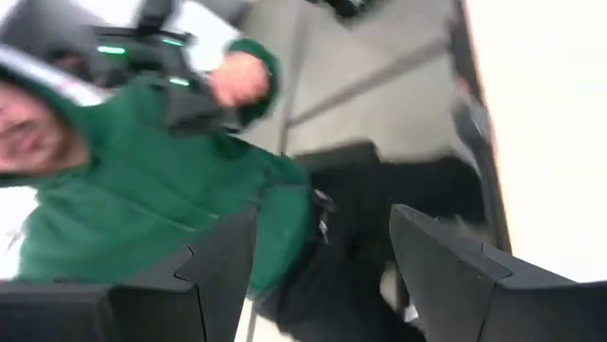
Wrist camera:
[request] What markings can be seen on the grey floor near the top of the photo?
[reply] Dark straight lines run across the floor.
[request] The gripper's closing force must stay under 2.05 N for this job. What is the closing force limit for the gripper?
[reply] 2.05 N
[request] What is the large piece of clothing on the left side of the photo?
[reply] It is a green hooded top worn by a person.
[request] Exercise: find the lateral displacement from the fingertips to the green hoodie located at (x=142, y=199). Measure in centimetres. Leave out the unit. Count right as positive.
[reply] -23.1
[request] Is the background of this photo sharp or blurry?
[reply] Blurry.
